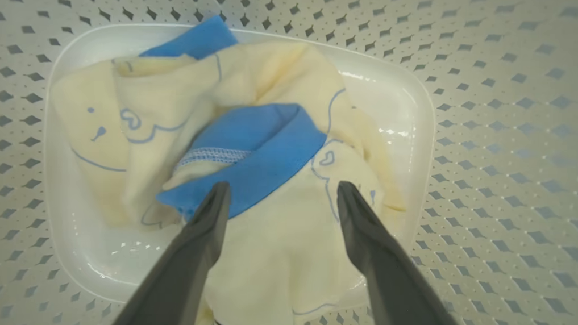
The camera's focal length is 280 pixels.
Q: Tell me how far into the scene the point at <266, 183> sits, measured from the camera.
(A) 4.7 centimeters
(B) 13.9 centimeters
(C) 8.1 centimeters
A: (B) 13.9 centimeters
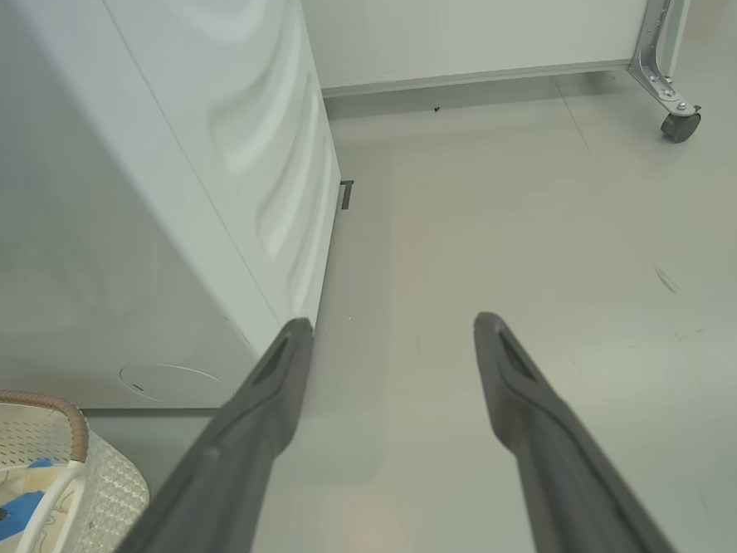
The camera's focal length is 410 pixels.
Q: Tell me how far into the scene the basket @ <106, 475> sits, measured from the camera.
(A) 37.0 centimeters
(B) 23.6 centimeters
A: (A) 37.0 centimeters
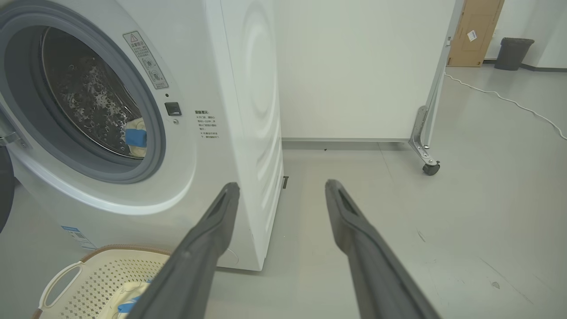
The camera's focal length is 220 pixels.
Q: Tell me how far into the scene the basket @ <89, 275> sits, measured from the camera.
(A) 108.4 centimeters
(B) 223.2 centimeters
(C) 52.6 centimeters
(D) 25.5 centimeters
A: (C) 52.6 centimeters
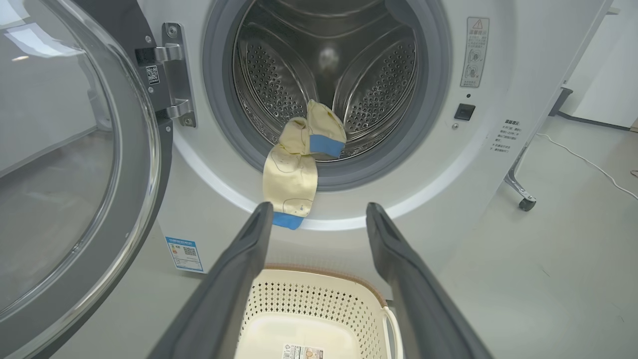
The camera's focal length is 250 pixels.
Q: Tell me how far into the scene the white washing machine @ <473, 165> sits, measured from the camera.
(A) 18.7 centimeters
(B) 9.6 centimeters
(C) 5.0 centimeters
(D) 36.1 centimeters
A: (D) 36.1 centimeters
